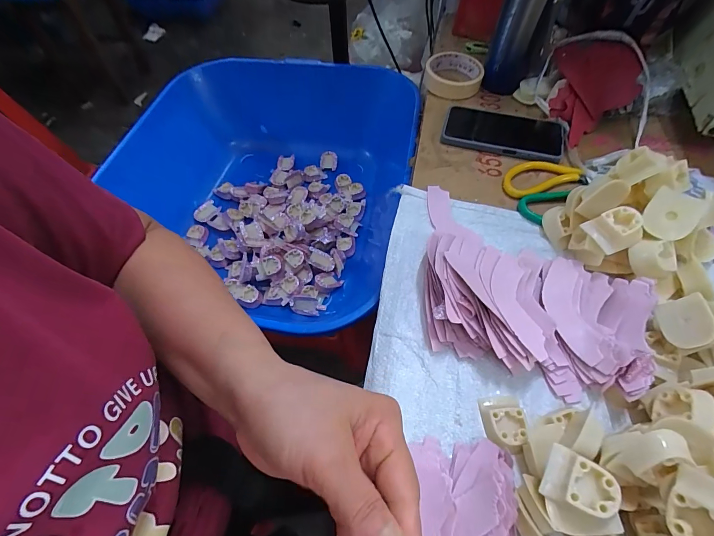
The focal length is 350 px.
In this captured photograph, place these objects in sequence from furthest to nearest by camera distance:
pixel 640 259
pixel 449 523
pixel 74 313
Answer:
pixel 640 259 → pixel 449 523 → pixel 74 313

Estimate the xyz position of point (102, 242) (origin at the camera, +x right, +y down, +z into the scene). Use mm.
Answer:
(-175, -18, 241)

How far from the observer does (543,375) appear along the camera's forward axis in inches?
12.95

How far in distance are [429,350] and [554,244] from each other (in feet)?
0.670

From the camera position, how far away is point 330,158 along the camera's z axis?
822 millimetres

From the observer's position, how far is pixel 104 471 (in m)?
0.175

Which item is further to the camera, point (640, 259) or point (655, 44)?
point (655, 44)

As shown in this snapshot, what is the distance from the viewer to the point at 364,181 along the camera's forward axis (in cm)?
83.8

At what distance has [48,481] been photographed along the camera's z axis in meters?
0.153

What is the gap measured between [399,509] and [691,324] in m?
0.297

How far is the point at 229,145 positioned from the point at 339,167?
268 mm

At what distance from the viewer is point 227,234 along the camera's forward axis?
701mm

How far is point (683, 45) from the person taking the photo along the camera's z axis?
0.505 metres

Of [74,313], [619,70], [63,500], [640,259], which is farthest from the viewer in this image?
[619,70]

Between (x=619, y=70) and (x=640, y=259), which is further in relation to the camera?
(x=619, y=70)

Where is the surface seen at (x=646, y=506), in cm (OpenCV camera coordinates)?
(21.1, 17.3, 25.6)

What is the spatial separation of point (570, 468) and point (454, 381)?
0.110 meters

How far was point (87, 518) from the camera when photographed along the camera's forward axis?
169mm

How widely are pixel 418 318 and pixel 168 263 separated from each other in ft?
0.772

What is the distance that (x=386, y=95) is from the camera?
0.769 m

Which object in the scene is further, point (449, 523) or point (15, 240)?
point (449, 523)

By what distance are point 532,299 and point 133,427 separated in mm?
339

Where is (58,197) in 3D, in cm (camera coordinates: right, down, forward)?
(-18.0, -4.2, 21.1)
